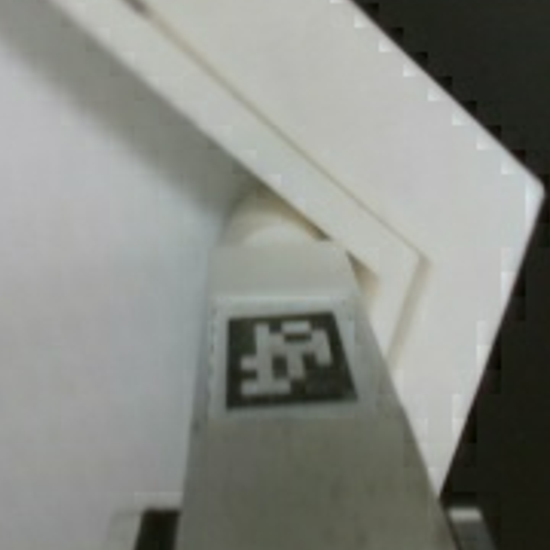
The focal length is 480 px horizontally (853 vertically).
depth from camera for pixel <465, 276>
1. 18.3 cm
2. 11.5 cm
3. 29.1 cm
2. 11.5 cm
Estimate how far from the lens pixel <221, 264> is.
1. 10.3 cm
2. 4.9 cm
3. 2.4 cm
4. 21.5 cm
1. 10.3 cm
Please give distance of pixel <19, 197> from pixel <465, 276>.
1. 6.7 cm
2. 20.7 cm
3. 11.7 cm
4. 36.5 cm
3. 11.7 cm
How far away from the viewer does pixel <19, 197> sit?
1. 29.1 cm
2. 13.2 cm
2. 13.2 cm
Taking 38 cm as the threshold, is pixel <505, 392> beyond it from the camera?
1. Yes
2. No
2. No
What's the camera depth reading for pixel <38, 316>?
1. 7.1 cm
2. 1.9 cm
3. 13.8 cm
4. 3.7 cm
3. 13.8 cm
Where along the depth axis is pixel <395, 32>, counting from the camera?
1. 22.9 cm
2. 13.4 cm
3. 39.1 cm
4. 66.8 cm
2. 13.4 cm
